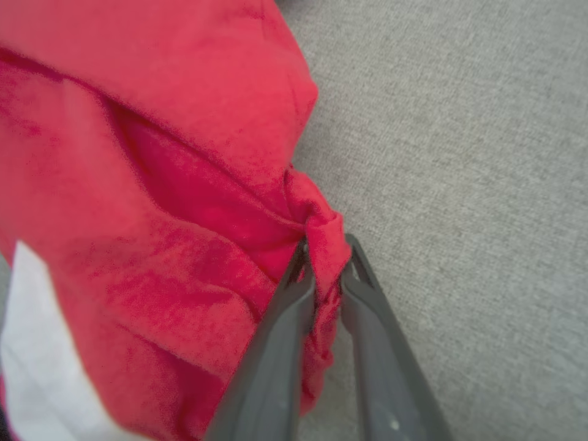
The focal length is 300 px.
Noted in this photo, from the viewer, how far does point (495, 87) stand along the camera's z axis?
117mm

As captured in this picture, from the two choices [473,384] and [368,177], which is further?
[368,177]

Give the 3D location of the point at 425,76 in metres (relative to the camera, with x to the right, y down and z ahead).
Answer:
(0.057, -0.062, 0.125)

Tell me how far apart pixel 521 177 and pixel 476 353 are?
0.209ft

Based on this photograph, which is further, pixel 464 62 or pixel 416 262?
pixel 464 62

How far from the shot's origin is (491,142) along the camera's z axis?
109 mm

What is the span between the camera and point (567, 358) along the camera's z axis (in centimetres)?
8.4

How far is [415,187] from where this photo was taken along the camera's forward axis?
0.362ft

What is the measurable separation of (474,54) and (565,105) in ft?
0.137

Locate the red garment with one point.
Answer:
(139, 183)

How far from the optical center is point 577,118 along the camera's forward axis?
0.346 ft

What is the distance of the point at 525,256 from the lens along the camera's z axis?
95 mm

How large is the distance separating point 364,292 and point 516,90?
108 millimetres

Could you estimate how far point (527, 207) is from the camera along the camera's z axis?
0.099 meters

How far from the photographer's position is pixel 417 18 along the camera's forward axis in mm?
137

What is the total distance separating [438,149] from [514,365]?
7.8cm

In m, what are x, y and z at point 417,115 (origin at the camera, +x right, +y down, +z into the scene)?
(0.050, -0.043, 0.120)

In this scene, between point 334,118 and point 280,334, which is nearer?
point 280,334
